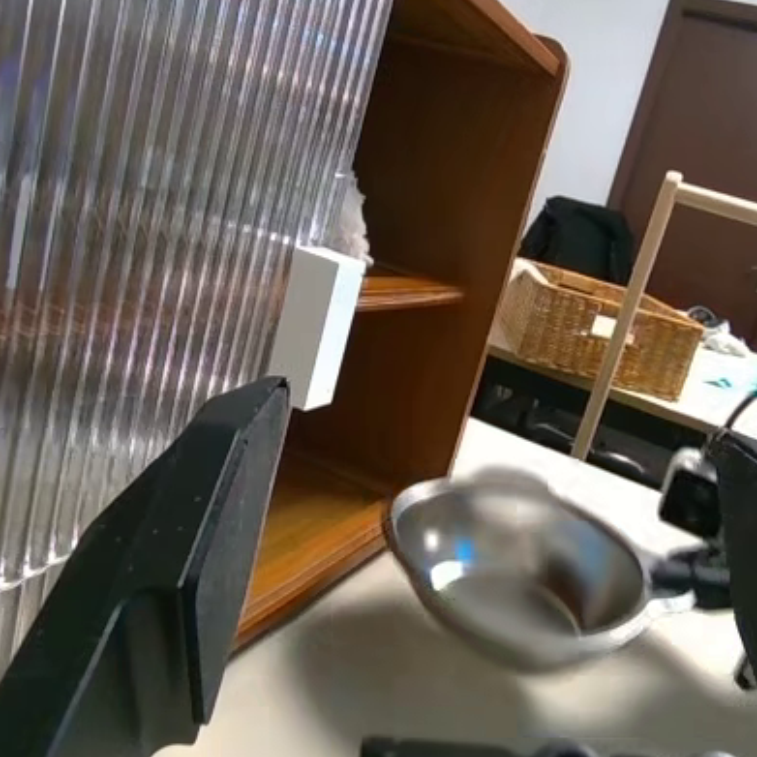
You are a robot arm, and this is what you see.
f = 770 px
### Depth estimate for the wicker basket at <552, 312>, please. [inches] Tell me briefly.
Seen from the camera, the wicker basket at <552, 312> lies at a depth of 46.0 in.

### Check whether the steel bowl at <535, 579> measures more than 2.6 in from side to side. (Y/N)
Y

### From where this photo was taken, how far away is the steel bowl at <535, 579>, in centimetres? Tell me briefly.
Measured from the camera, the steel bowl at <535, 579> is 42.9 cm away.

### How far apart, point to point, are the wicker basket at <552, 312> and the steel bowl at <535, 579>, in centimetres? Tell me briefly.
Between the wicker basket at <552, 312> and the steel bowl at <535, 579>, the distance is 77.3 cm.

